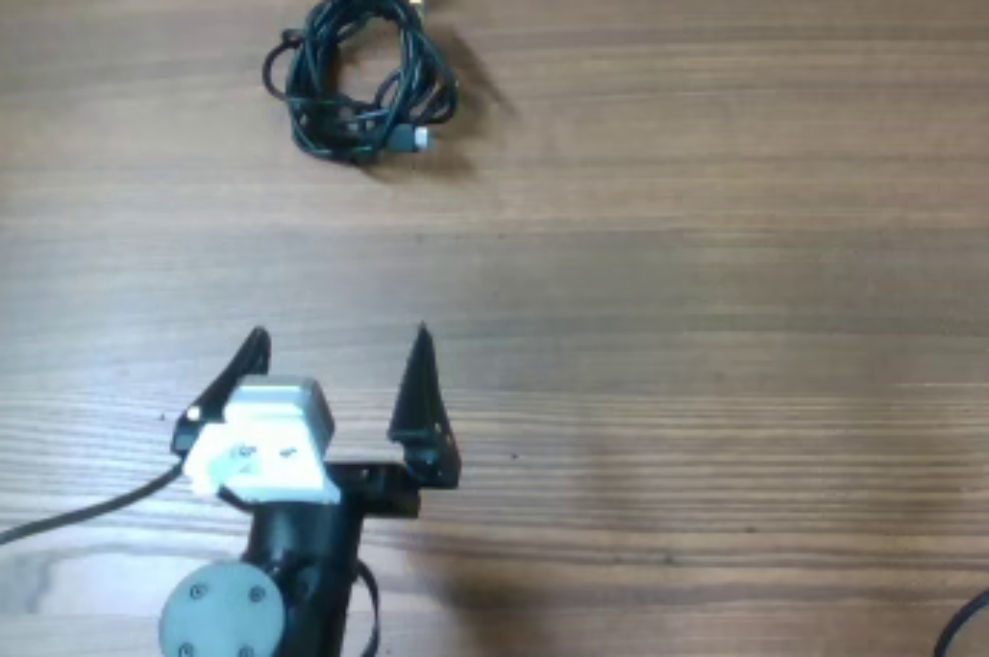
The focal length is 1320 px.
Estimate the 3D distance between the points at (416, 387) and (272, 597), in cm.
15.2
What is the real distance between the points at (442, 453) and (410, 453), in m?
0.017
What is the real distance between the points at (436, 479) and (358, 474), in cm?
5.6
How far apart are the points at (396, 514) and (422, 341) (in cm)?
9.7
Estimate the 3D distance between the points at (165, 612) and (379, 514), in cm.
15.5
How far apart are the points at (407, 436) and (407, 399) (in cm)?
2.6
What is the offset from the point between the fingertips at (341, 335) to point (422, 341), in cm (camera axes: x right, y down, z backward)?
5.0, 0.3, 1.7
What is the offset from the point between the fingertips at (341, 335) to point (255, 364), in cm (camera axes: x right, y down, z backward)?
-5.0, 1.7, -0.1
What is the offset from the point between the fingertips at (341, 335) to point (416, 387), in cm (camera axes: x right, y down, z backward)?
5.1, 2.7, 4.1
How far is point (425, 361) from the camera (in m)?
0.733
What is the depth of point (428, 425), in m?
0.696
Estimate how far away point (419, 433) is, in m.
0.692
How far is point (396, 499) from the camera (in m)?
0.702
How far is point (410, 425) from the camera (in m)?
0.696
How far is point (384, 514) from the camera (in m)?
0.734
